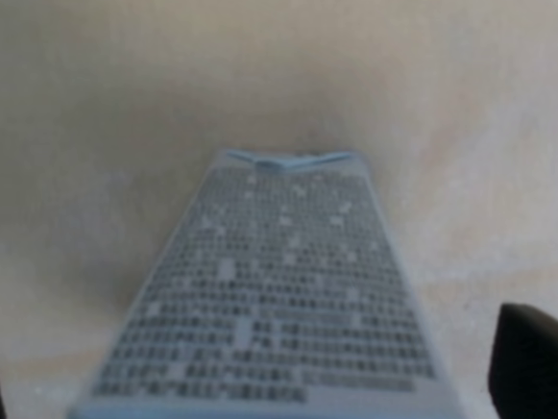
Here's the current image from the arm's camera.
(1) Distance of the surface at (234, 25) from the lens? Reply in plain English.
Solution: It's roughly 6.0 inches from the lens.
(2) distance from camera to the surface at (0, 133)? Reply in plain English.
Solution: Close to 6.4 inches.
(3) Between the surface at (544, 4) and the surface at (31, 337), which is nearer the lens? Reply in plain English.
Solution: The closer one is the surface at (544, 4).
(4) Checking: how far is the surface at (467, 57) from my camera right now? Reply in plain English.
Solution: Estimated at 6.0 inches.
